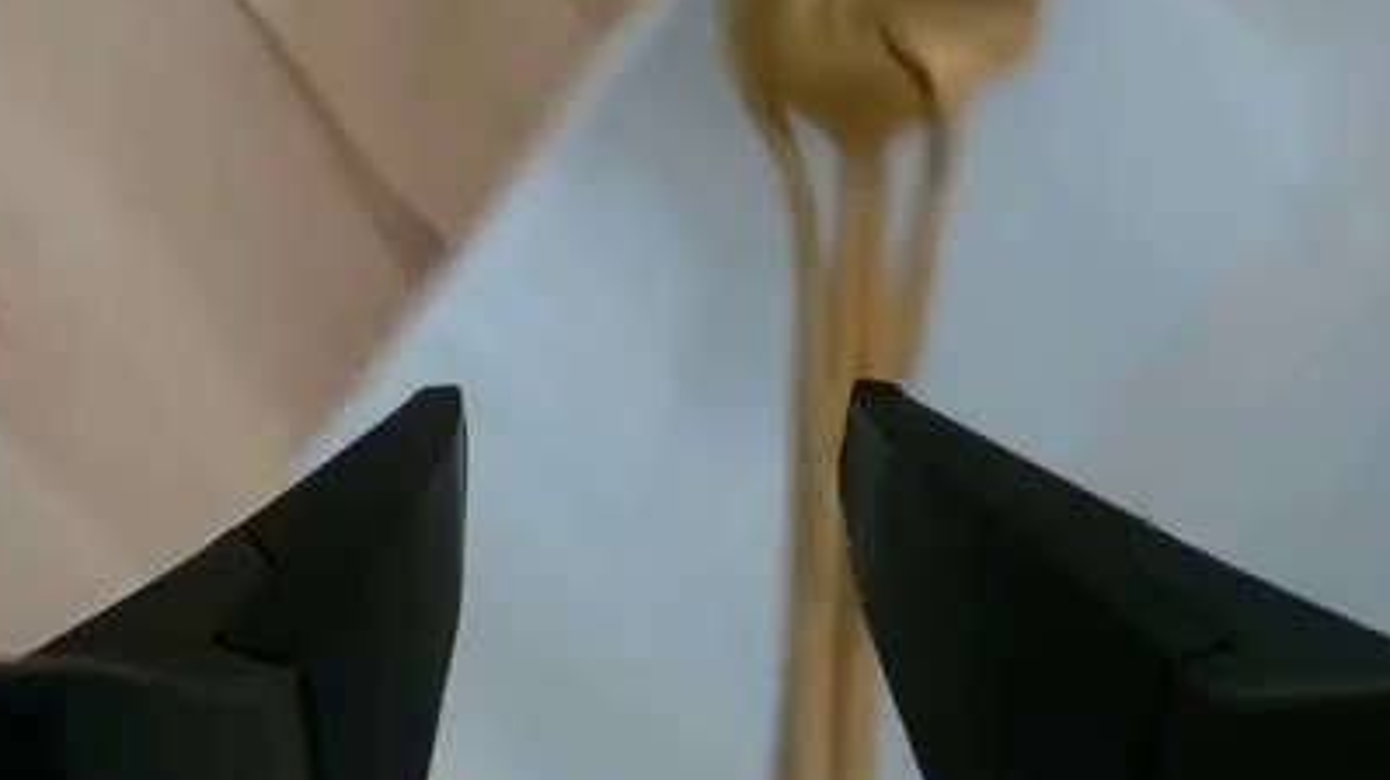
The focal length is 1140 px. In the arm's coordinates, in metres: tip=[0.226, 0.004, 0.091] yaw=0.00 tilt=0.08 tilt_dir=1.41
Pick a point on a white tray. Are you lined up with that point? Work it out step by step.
White tray: at (1315, 280)
Spot straight below the gripper: (612, 168)
Offset right in the picture: about 0.140 m
Offset up in the picture: about -0.024 m
Picture right, in the arm's axes = (cos(yaw), sin(yaw)) = (cos(0.00), sin(0.00)) = (1.000, 0.000)
Picture up, in the arm's axes = (-sin(yaw), cos(yaw)) = (0.000, 1.000)
Move = offset right * picture right + offset up * picture up = 0.140 * (1.000, 0.000) + (-0.024) * (0.000, 1.000) = (0.140, -0.024) m
Target = tip + move = (0.226, 0.004) + (0.140, -0.024) = (0.366, -0.020) m
Distance to move = sqrt(0.140^2 + (-0.024)^2) = 0.142 m
Lined up (within 0.02 m)? 0.142 >= 0.02, so no
